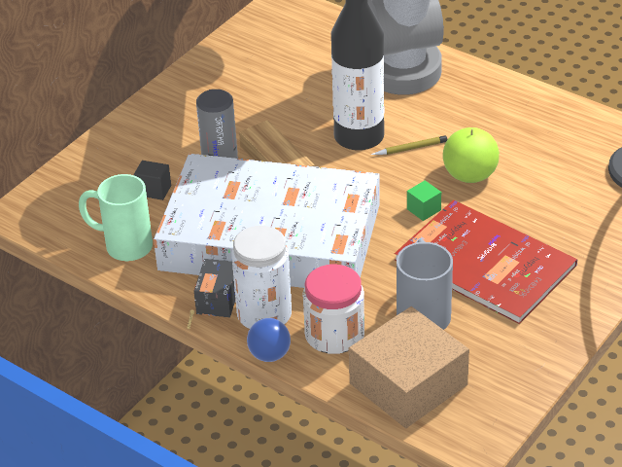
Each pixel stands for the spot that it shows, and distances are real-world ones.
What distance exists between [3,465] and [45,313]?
0.753m

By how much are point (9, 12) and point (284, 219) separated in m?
0.499

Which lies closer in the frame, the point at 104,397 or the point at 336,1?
the point at 104,397

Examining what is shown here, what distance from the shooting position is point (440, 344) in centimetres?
204.5

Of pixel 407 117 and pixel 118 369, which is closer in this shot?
pixel 407 117

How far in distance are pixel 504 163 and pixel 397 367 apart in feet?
1.656

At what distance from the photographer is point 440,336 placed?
2.056 m

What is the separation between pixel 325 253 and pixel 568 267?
33.3 centimetres

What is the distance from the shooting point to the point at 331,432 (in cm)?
296.4

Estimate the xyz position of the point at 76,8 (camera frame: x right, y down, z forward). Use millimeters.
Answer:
(-352, -337, 2446)

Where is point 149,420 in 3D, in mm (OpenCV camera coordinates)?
(-298, 344, 3000)

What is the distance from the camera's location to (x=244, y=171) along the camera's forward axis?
2.321 metres

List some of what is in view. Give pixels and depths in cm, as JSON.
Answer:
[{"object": "mug", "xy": [425, 281], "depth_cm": 208.5}, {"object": "can", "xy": [217, 124], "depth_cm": 232.6}]

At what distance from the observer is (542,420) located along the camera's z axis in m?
2.041

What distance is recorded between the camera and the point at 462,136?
7.682 feet

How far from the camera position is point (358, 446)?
9.640 feet

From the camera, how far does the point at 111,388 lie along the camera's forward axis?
293.7 cm

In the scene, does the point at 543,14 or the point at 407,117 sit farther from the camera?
the point at 543,14
